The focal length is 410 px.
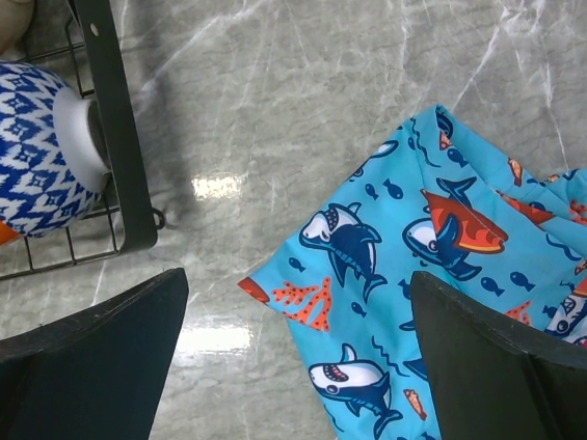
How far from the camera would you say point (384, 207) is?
310mm

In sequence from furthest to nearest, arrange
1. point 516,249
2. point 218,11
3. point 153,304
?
point 218,11
point 516,249
point 153,304

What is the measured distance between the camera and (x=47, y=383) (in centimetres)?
7.3

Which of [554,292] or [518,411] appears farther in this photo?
[554,292]

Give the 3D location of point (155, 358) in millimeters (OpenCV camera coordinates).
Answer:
(-41, 41, 121)

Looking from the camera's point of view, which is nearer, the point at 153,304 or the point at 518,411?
the point at 518,411

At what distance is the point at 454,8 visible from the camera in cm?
30.6

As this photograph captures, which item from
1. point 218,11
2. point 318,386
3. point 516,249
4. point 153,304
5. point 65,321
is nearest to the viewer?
point 65,321

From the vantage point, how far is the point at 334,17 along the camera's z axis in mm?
316

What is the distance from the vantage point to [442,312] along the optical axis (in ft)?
0.360

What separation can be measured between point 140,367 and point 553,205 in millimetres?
262

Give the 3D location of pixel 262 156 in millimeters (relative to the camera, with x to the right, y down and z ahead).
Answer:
(-24, -51, 327)

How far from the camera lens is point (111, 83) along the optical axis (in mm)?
291

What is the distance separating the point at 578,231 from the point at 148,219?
29.2 centimetres

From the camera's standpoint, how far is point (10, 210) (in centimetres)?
24.2

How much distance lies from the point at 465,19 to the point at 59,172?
30.2cm

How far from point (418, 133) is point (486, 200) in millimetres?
66

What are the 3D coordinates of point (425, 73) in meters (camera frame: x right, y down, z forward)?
(0.101, -0.113, 0.310)

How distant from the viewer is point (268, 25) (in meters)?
0.323

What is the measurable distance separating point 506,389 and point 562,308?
23.6cm

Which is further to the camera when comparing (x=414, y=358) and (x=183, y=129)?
(x=183, y=129)

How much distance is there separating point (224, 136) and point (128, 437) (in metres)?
0.257

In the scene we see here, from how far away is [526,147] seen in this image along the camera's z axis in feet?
0.994
